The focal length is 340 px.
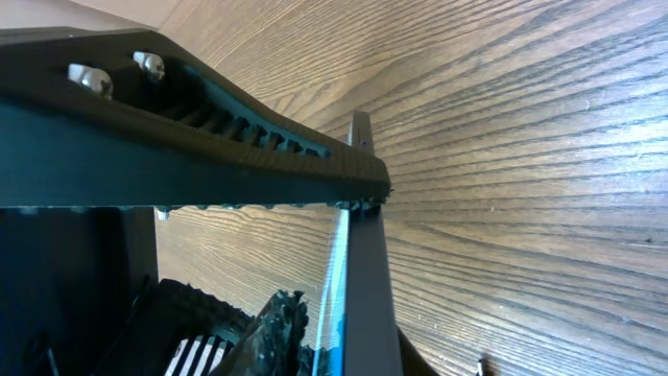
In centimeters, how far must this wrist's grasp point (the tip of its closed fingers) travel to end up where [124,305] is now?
7.7

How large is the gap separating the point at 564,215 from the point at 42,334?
21.0 cm

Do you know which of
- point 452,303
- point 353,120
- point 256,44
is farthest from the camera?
point 256,44

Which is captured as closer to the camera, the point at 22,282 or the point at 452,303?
the point at 22,282

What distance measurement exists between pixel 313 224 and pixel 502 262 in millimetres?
175

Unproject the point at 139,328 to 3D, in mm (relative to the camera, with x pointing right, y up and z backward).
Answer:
(-70, -52, -123)

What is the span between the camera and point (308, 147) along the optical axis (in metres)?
0.08

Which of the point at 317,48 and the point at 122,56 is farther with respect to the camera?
the point at 317,48

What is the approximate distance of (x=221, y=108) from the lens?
8.7cm

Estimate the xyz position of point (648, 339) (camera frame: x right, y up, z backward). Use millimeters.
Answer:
(139, -67, -147)

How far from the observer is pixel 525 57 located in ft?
0.61

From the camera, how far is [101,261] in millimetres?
107

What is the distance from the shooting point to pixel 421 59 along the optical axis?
0.24 meters

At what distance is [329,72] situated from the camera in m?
0.31

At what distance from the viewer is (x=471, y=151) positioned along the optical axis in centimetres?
20.9

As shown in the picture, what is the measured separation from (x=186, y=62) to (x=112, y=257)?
69 millimetres

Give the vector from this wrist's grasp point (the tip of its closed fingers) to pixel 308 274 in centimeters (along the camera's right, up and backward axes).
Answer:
(-2.2, -5.0, -23.4)

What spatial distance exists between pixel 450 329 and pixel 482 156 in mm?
112

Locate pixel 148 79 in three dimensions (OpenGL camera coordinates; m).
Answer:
(-0.042, 0.025, -0.079)

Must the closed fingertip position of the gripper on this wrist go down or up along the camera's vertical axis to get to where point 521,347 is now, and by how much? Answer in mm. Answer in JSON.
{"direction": "down", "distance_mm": 54}

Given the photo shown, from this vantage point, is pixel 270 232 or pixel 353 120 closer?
pixel 353 120

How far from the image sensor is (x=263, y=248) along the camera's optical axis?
393mm

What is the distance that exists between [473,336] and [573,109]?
14.0cm

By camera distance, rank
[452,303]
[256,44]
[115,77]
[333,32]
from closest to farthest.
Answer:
[115,77] < [452,303] < [333,32] < [256,44]

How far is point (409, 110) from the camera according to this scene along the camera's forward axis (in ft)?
0.80

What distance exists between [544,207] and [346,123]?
166 mm

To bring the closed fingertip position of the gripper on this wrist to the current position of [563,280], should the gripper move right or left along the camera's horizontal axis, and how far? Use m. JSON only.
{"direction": "right", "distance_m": 0.118}
